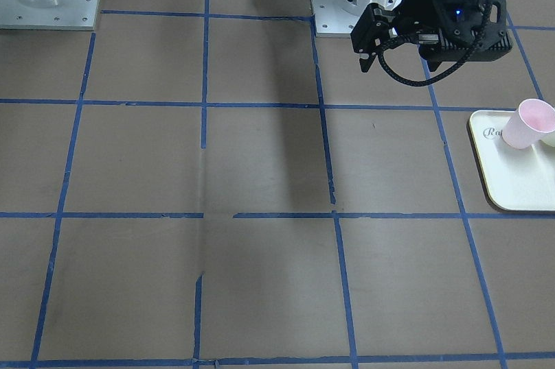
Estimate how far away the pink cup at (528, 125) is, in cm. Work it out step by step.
Actual size ≈ 7.2 cm
Edge pixels: (513, 116), (544, 134)
Apparent size = sqrt((544 - 513)^2 + (134 - 116)^2) = 36 px
Focal length ≈ 480 px
Distance from the camera = focal length * actual size / apparent size = 480 * 7.2 / 36 = 96.0 cm
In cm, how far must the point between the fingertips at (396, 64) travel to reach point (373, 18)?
11.9
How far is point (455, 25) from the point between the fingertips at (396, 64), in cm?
17.9
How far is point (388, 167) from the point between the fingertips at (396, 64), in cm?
33.6
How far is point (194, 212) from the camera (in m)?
0.86
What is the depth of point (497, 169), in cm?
92.7
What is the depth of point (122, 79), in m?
0.99
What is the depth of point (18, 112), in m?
0.94
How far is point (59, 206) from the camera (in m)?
0.85
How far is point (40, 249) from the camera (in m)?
0.81
